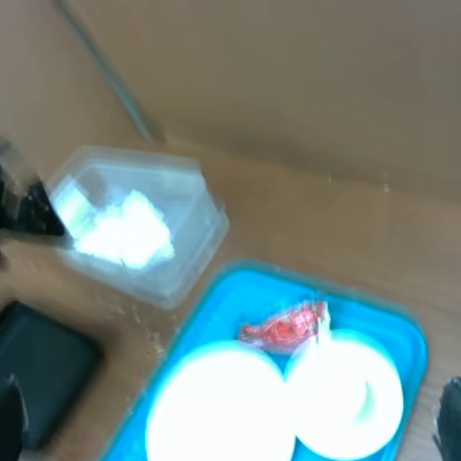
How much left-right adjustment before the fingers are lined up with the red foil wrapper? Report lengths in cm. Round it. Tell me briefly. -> 8 centimeters right.
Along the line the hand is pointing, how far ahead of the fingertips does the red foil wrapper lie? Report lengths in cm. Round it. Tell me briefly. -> Still 36 centimeters.
